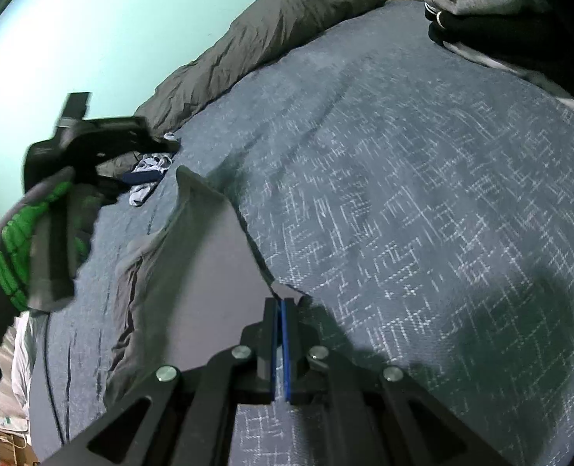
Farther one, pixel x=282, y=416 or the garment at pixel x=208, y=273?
garment at pixel x=208, y=273
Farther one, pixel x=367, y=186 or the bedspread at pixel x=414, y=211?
pixel x=367, y=186
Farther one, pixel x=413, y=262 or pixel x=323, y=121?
pixel x=323, y=121
